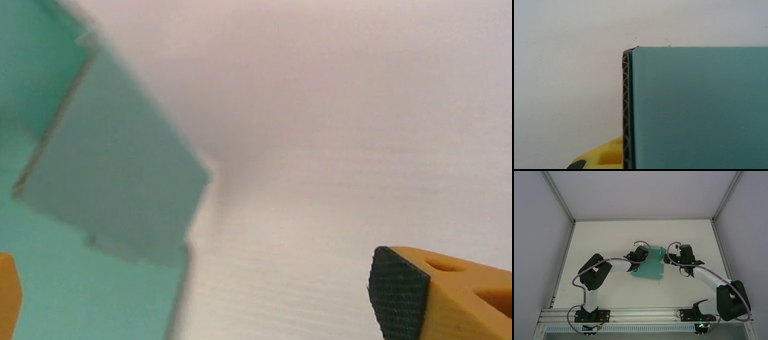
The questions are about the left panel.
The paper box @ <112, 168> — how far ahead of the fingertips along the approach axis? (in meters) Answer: Estimated 0.031 meters.
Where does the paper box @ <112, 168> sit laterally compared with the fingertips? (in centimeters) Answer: Looks like 2.6 centimeters to the left.
